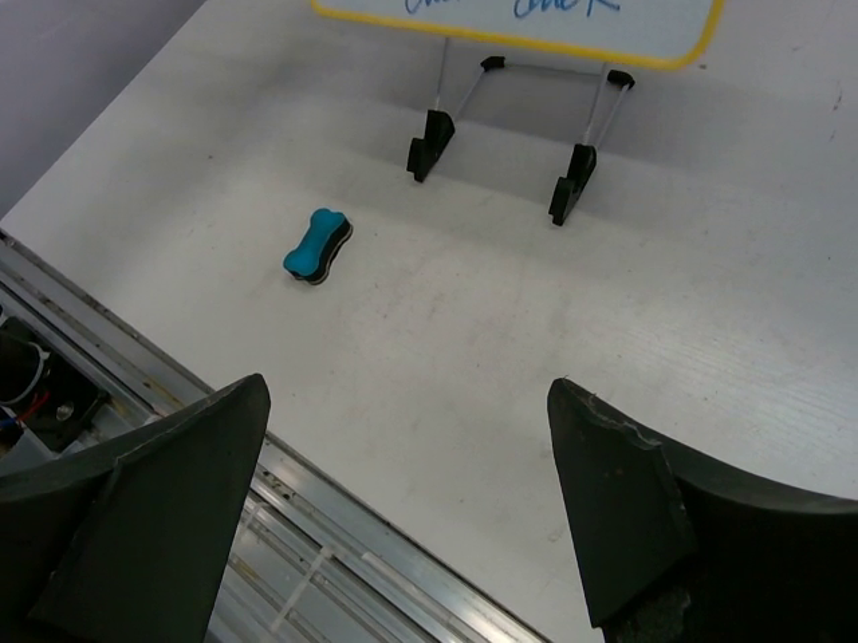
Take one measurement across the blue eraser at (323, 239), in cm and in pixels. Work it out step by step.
Real size ~ 7.5 cm
Edges: (298, 279), (341, 213)
Apparent size = sqrt((341 - 298)**2 + (279 - 213)**2) = 79 px
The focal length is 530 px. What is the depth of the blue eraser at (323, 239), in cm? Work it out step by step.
Distance = focal length * real size / apparent size = 530 * 7.5 / 79 = 50.3 cm
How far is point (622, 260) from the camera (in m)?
0.416
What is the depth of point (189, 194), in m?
0.602
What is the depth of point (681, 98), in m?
0.466
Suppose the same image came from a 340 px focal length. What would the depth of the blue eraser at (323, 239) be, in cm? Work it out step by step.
Distance = focal length * real size / apparent size = 340 * 7.5 / 79 = 32.3 cm
